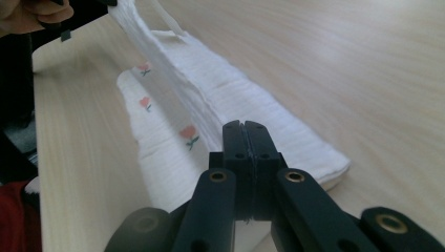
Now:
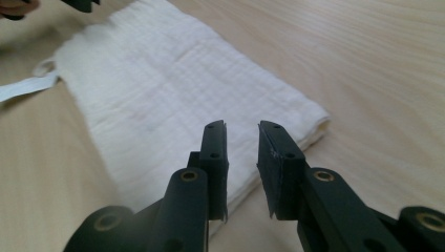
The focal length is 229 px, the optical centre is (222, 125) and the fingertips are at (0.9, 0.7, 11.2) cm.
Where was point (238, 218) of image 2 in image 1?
out of view
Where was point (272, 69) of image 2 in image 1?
[296, 113]
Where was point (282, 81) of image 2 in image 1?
[305, 124]
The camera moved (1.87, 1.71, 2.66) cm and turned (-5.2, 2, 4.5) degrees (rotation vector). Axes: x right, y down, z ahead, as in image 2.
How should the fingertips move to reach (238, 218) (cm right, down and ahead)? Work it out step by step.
Same point in image 1: out of view, so can't triangulate
Depth ≈ 13.2 cm
Right of the camera = (x − centre x) × depth ÷ focal length = (238 − 222) × 13.2 ÷ 229 = 0.9 cm
Down from the camera = (y − centre y) × depth ÷ focal length = (218 − 125) × 13.2 ÷ 229 = 5.4 cm
From the fingertips = (right, down, depth) − fingertips = (0.9, 5.4, 13.2) − (0.9, 0.7, 11.2) = (0.0, 4.7, 2.0) cm
Would the fingertips close on that exact spot? no
